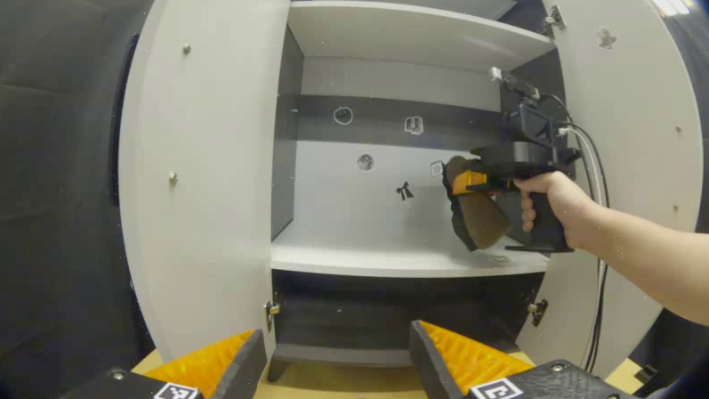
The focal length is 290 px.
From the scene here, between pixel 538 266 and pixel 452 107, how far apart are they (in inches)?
17.47

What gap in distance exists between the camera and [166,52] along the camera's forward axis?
11.8 cm

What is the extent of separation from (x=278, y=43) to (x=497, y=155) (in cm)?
33.2

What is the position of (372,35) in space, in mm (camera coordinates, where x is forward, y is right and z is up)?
(452, 41, 349)

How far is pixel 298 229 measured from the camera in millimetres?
594

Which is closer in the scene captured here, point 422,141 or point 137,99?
point 137,99

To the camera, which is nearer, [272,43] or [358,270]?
[272,43]

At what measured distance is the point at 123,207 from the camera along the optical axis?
0.114m

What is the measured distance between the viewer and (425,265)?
1.393 feet

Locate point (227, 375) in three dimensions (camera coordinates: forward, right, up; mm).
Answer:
(95, -54, -91)

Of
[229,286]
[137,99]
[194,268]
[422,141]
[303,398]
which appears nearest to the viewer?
[137,99]

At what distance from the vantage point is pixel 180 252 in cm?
16.1

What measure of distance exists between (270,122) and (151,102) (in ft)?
0.774

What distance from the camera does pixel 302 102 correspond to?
1.977 ft

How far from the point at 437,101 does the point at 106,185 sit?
1135 millimetres

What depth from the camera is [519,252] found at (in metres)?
0.473

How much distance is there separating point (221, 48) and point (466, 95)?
59.7cm

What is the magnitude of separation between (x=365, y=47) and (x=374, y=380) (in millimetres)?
731

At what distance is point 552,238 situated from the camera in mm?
278

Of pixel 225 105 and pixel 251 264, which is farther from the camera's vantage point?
pixel 251 264

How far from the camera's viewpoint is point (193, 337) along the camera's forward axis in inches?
6.61

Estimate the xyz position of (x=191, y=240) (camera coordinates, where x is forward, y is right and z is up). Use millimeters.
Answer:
(177, -115, -34)

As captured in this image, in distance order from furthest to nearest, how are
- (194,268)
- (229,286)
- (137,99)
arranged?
(229,286) → (194,268) → (137,99)
